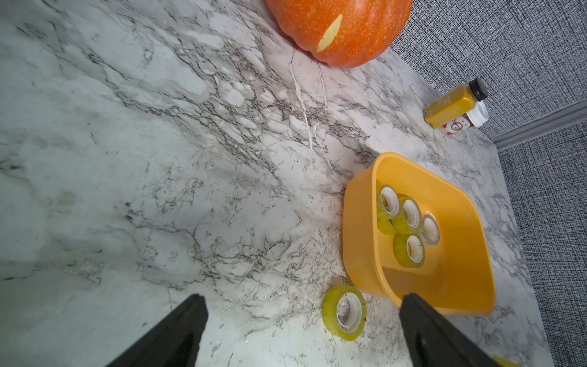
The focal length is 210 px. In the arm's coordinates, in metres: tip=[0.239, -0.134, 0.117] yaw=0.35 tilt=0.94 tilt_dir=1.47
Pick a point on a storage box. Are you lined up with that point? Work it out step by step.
Storage box: at (358, 228)
Going straight down, the gripper lands at: (237, 285)
Offset right in the image ~ 0.110 m
Offset up in the image ~ 0.049 m
Image right, in the arm's axes = (cos(yaw), sin(yaw)) = (cos(0.35), sin(0.35)) = (0.939, 0.343)
Image up, in the arm's axes = (-sin(yaw), cos(yaw)) = (-0.343, 0.939)
Move = offset right * image right + offset up * image up = 0.110 * (0.939, 0.343) + 0.049 * (-0.343, 0.939) = (0.086, 0.084) m
Target = tip + move = (0.239, -0.134) + (0.086, 0.084) = (0.325, -0.050) m
Distance to move = sqrt(0.086**2 + 0.084**2) = 0.120 m
Lined up (within 0.02 m)? 0.120 >= 0.02, so no
